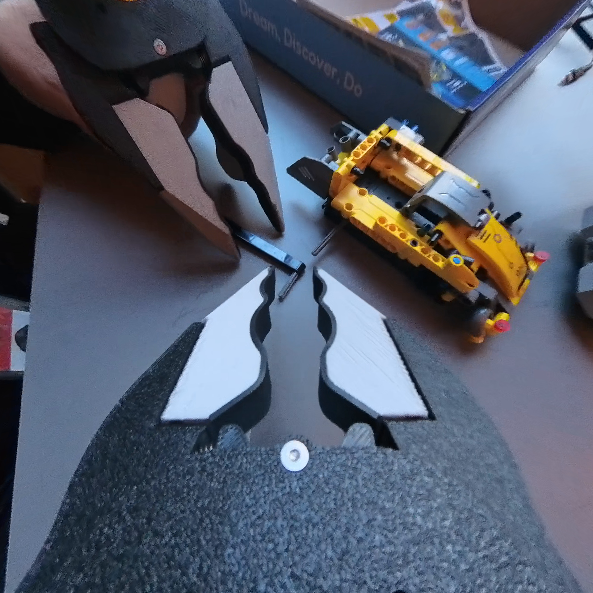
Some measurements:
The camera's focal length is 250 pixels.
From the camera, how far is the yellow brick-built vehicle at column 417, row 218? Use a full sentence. The scene depth at the yellow brick-built vehicle at column 417, row 218 is 169 mm.
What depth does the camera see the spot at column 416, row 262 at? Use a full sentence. From the lens, the spot at column 416, row 262 is about 161 mm away.
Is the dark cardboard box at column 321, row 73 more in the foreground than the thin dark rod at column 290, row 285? No
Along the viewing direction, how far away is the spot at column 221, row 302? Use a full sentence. The distance between the camera and the spot at column 221, row 302 comes out to 179 mm.
